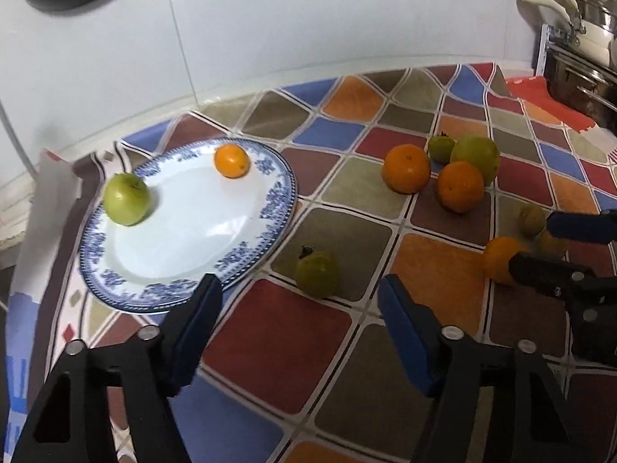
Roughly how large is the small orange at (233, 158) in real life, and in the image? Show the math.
Physical size: about 3.1 cm
Opposite edges: (220, 173), (243, 149)
Apparent size = sqrt((243 - 220)^2 + (173 - 149)^2) = 33 px
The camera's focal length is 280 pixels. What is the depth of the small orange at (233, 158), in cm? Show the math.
Distance from the camera = focal length * physical size / apparent size = 280 * 3.1 / 33 = 26.3 cm
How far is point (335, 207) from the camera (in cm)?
22.1
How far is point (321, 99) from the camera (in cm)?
34.0
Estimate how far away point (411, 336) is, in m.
0.08
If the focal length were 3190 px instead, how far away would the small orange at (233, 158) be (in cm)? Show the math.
Distance from the camera = focal length * physical size / apparent size = 3190 * 3.1 / 33 = 299.7 cm
